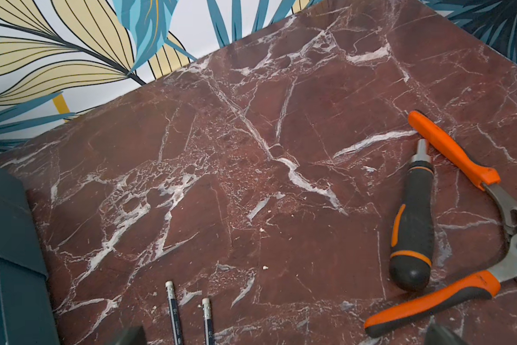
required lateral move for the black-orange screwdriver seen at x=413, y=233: right
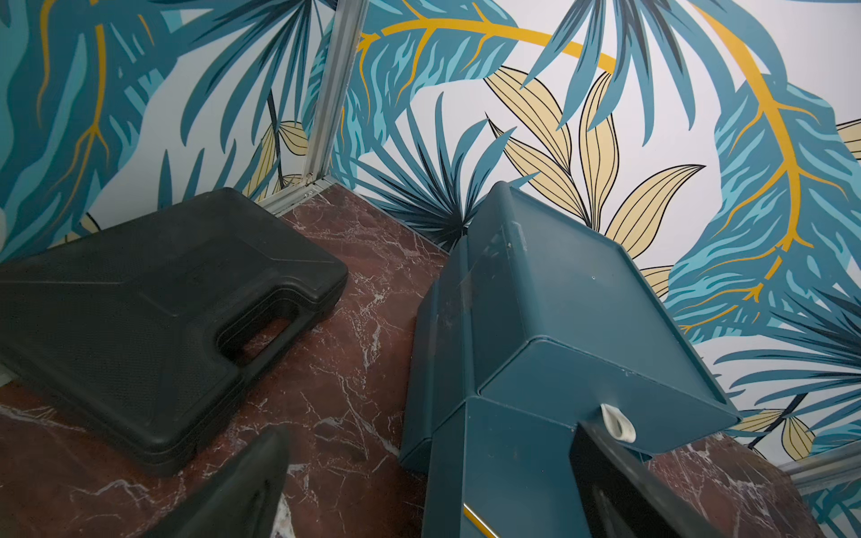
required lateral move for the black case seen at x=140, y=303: left
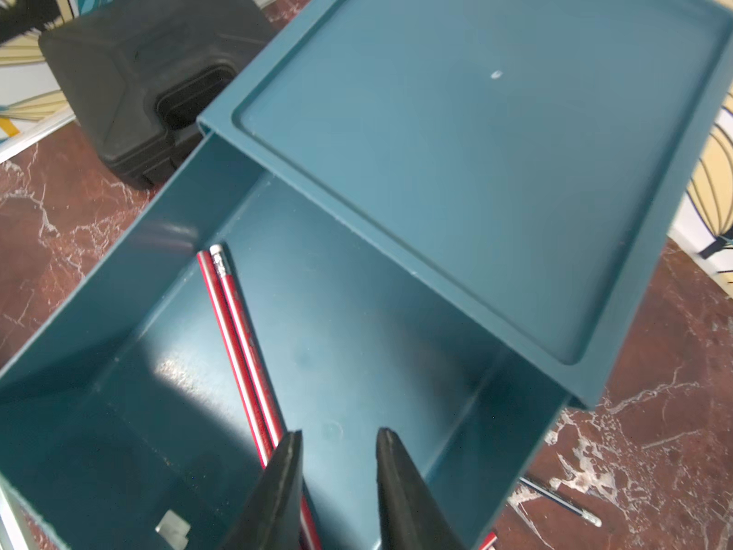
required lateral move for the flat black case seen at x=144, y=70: left
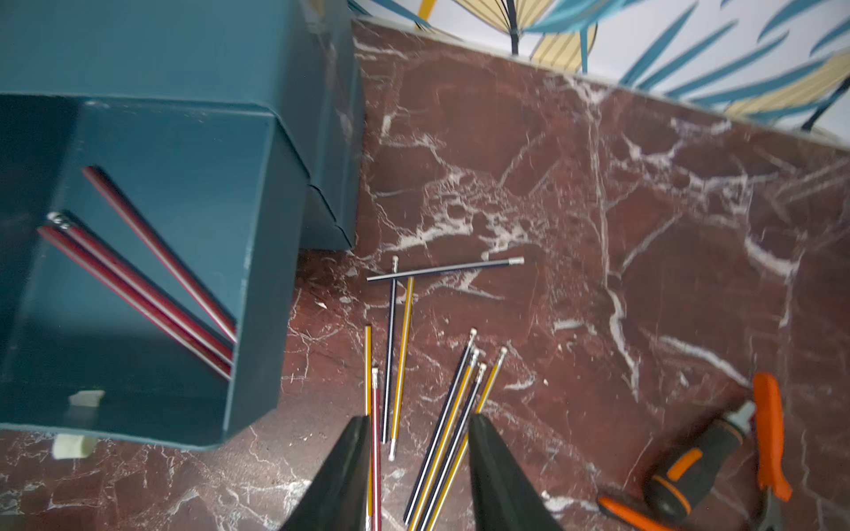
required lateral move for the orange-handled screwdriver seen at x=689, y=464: right
